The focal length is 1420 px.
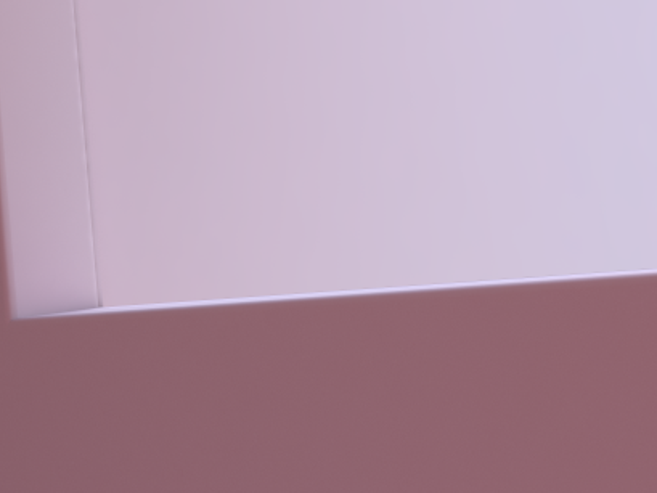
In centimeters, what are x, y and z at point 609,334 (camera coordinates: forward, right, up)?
(193, 37, -12)

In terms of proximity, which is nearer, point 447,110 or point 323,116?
point 323,116

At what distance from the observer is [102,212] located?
3.10 m

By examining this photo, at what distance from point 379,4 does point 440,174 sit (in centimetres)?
51

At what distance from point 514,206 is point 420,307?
222 centimetres

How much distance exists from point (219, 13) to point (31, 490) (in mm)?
1272

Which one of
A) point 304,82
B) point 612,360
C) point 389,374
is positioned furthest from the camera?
point 304,82

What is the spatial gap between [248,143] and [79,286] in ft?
2.29

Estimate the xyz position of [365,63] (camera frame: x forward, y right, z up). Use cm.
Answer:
(383, 10, 49)

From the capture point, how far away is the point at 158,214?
3.23 m

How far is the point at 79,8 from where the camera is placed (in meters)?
3.10

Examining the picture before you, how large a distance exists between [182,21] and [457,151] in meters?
1.08

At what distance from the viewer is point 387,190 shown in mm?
3859

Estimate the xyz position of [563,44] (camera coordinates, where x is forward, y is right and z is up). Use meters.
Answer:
(4.56, 0.73, 0.63)

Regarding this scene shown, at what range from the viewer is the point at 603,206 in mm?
4668

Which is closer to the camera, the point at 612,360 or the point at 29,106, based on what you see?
the point at 612,360

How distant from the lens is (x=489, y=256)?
418cm

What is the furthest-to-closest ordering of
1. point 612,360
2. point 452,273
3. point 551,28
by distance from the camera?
1. point 551,28
2. point 452,273
3. point 612,360

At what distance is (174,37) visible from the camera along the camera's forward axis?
3.31 meters

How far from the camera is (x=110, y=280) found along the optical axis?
311cm

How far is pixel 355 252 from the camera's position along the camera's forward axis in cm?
374

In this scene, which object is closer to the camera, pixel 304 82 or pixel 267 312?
pixel 267 312

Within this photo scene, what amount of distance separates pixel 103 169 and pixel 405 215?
3.48ft
